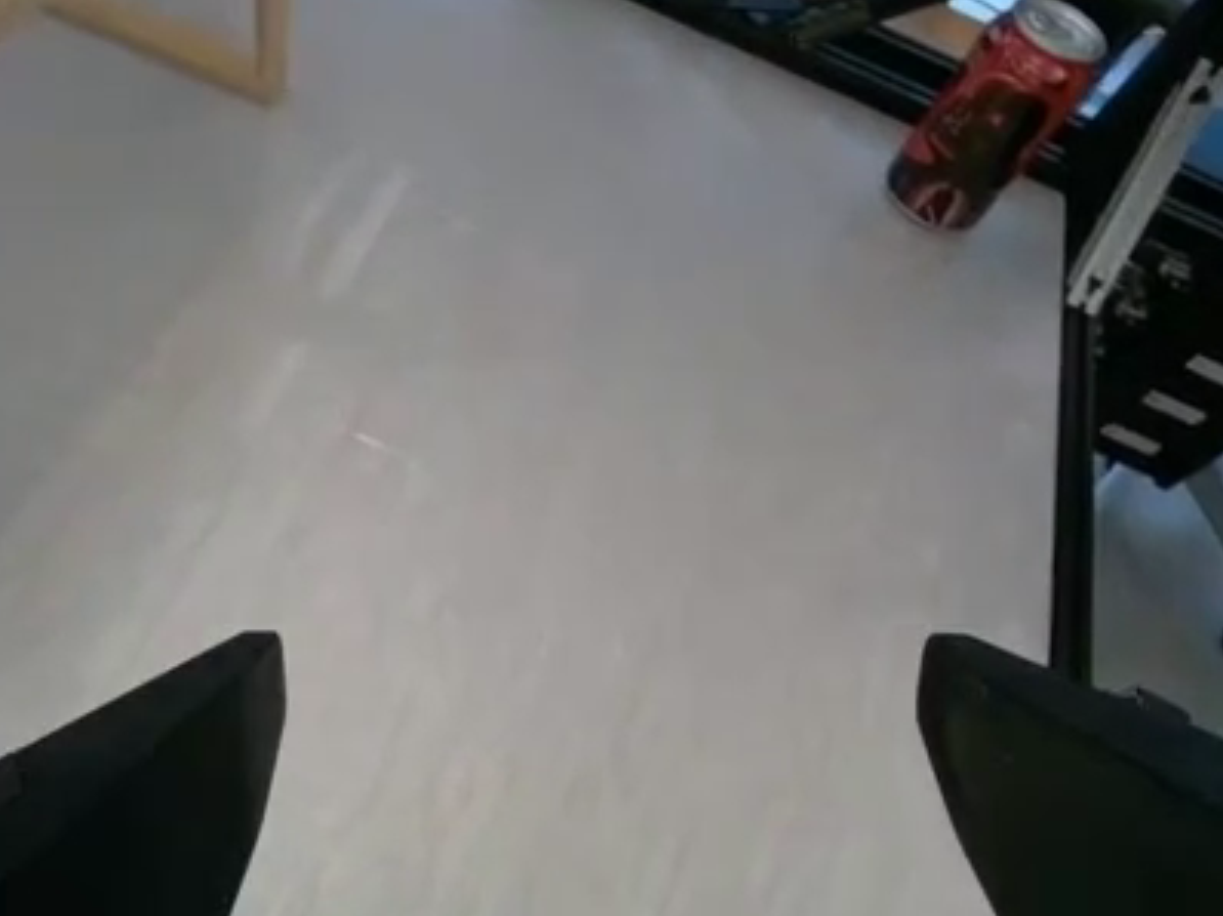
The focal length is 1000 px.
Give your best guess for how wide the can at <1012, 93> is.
Just about 6.2 centimetres.
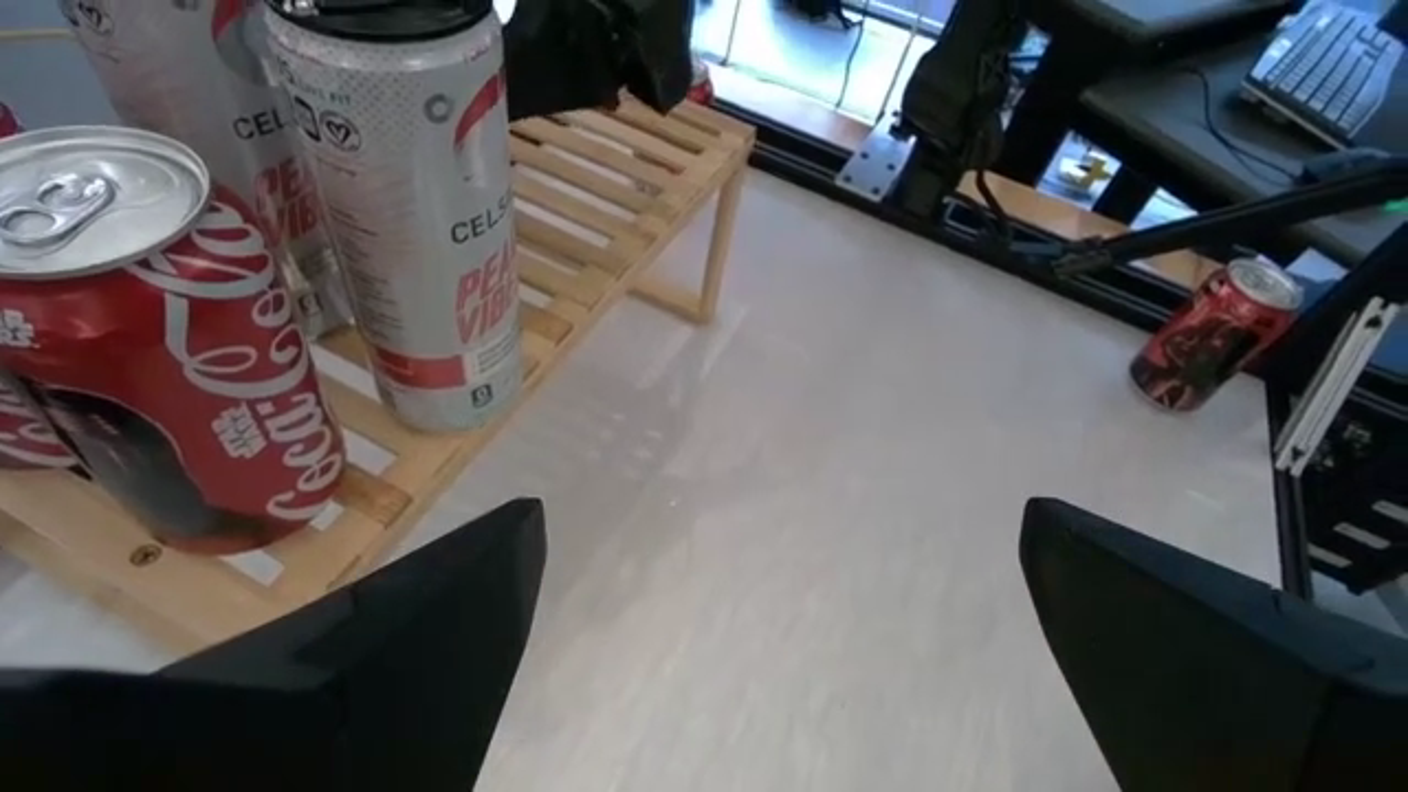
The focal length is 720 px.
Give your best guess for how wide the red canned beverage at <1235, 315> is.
Just about 6.0 centimetres.
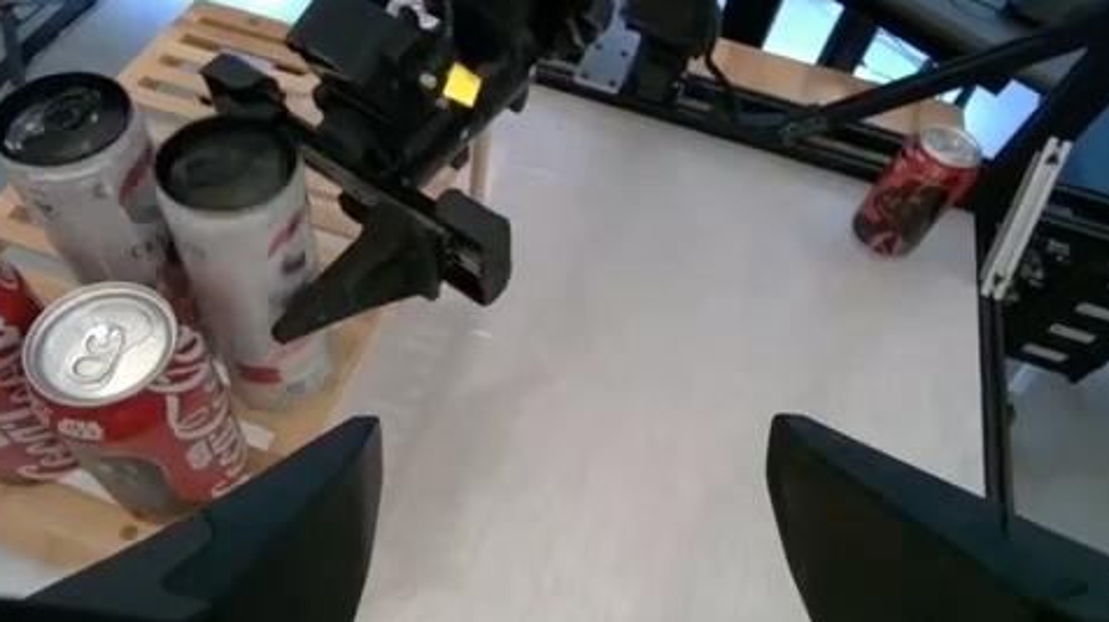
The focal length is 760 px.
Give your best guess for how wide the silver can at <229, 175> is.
Just about 5.4 centimetres.
